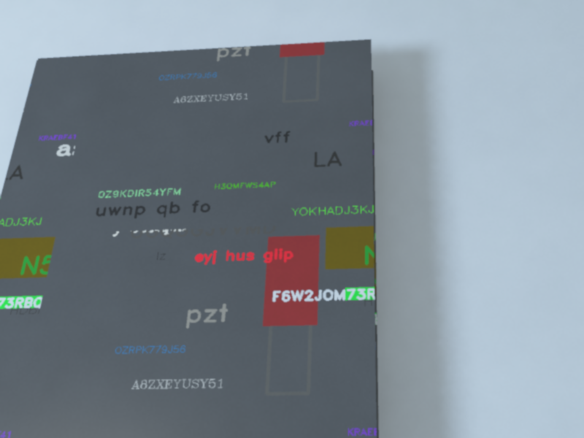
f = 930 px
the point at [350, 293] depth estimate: 30.3cm
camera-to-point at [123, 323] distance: 30.7cm
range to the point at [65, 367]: 30.0cm
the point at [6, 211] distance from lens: 34.0cm
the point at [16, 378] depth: 30.0cm
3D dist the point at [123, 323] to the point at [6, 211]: 7.0cm
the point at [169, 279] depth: 31.5cm
